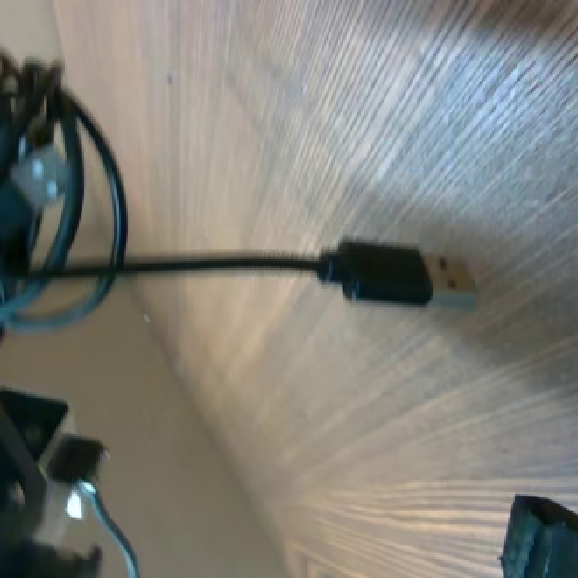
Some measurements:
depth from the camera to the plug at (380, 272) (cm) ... 17.8
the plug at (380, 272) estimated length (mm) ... 51
